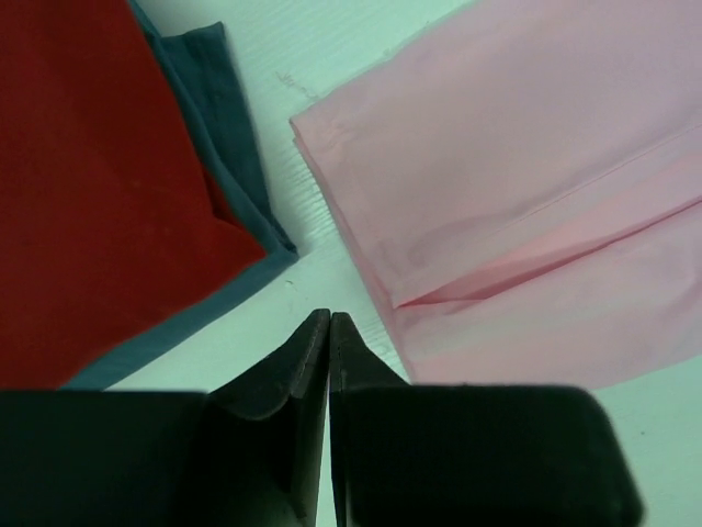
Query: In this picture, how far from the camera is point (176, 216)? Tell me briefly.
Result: About 0.182 m from the camera.
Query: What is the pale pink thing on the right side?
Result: A folded piece of cloth
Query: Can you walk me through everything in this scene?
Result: Folded fabric lies on a pale, slightly greenish-white surface, with red and teal cloth on the left and pale pink cloth on the right. The dark jaws of a gripper reach in from the bottom edge, with their tips close together.
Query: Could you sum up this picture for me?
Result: A dark gripper is seen above a pale surface with red, teal and pink folded fabric on it.
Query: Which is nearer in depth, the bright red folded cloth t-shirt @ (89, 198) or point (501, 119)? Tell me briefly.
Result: Should be the bright red folded cloth t-shirt @ (89, 198).
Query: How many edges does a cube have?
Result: 12 edges
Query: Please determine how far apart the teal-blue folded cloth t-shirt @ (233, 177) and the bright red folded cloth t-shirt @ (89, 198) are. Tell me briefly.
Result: 0.085 m
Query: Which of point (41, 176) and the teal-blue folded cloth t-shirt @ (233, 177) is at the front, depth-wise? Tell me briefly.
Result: Point (41, 176), it seems.
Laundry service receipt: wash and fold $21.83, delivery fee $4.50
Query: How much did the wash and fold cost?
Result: $21.83
